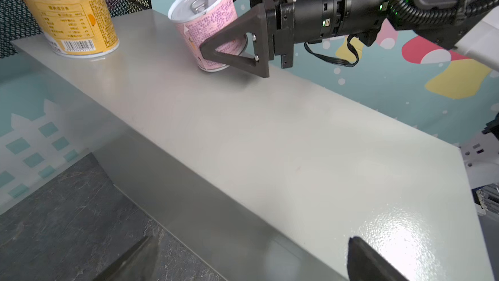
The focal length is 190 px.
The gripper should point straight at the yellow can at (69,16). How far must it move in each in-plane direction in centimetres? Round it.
Left 19 centimeters, then up 11 centimeters.

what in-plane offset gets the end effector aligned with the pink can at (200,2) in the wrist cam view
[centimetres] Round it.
Left 5 centimeters, then up 12 centimeters.

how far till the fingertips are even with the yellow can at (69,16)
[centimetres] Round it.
~18 centimeters.

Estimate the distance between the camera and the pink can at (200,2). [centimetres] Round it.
~21 centimeters.

